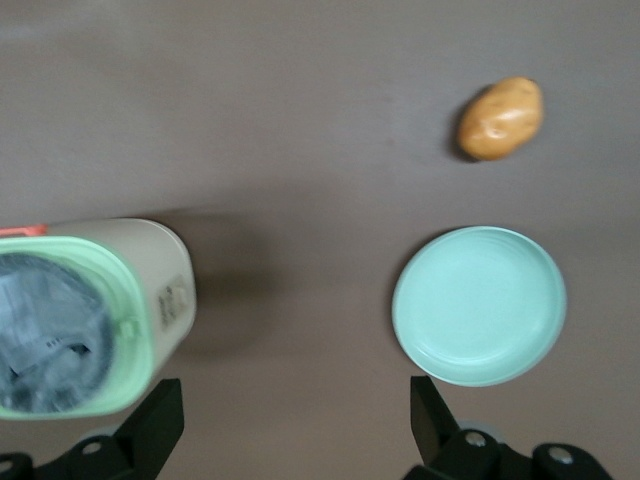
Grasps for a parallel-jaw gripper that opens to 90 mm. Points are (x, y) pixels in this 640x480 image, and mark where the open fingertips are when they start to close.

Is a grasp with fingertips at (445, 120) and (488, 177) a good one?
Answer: No

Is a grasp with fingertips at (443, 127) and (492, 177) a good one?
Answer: No

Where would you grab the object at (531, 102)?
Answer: [[471, 90], [519, 152]]

